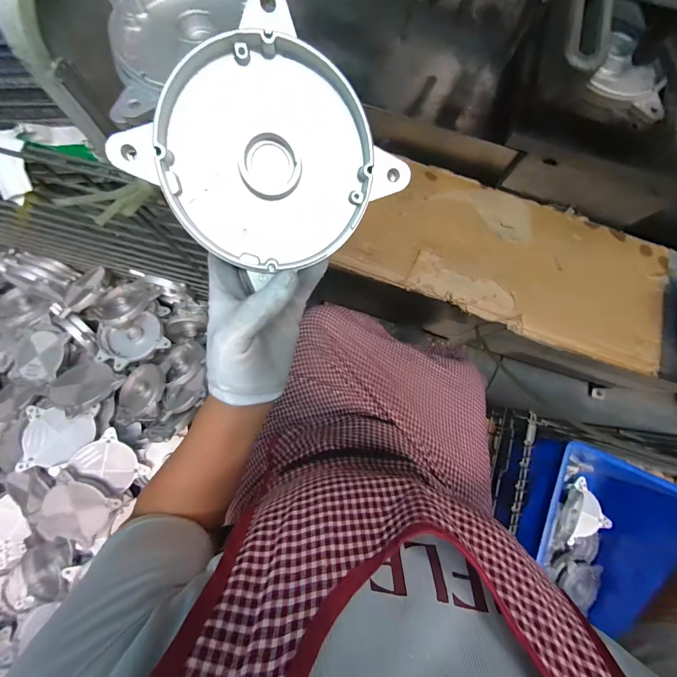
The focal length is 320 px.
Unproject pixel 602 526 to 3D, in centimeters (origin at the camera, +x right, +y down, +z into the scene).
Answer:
(81.9, 58.4, 100.0)

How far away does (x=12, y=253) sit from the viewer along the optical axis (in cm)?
91.4

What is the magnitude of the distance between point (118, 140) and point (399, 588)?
33.5cm

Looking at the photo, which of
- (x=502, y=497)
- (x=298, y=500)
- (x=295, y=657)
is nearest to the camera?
(x=295, y=657)

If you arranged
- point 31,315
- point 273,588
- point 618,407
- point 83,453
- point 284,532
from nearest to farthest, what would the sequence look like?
point 273,588
point 284,532
point 83,453
point 31,315
point 618,407

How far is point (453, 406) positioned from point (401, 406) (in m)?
0.115

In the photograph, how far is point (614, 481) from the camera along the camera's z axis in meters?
1.017

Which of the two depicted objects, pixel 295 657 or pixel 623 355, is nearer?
pixel 295 657

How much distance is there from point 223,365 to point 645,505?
52.33 inches

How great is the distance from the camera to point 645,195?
45.2cm

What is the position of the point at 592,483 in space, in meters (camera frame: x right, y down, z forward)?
(0.815, 0.465, 1.033)

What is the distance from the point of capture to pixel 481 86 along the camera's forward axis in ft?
1.521

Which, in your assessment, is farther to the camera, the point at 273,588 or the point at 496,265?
the point at 496,265

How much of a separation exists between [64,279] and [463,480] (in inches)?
45.53

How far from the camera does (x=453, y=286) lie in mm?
452

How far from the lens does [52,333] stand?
2.994 feet

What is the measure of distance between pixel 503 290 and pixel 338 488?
1.168ft

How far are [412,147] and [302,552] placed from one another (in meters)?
0.547

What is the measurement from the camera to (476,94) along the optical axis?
1.518 ft

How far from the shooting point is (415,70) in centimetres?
45.6

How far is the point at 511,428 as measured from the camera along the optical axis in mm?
829

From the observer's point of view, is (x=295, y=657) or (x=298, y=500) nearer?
(x=295, y=657)

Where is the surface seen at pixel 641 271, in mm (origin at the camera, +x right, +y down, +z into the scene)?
(455, -100, 484)
